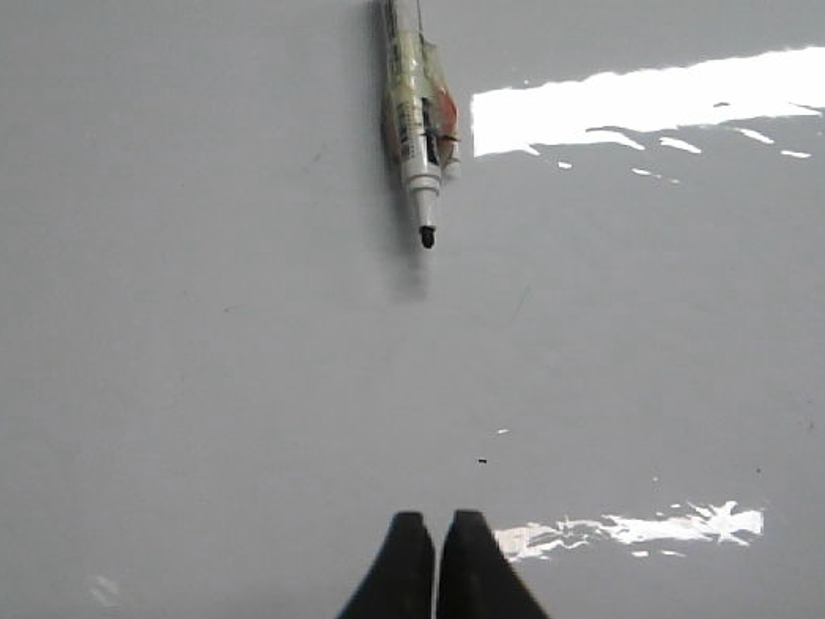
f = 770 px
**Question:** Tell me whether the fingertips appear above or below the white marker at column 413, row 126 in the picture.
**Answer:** Below.

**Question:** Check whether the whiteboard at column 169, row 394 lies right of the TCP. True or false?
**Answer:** False.

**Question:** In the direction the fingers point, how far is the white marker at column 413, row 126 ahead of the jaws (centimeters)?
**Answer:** 20.1 centimeters.

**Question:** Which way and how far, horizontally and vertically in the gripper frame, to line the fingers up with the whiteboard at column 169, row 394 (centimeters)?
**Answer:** 9.5 centimeters left, 4.4 centimeters down.

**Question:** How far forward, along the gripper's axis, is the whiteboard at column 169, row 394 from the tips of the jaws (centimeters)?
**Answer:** 16.4 centimeters.

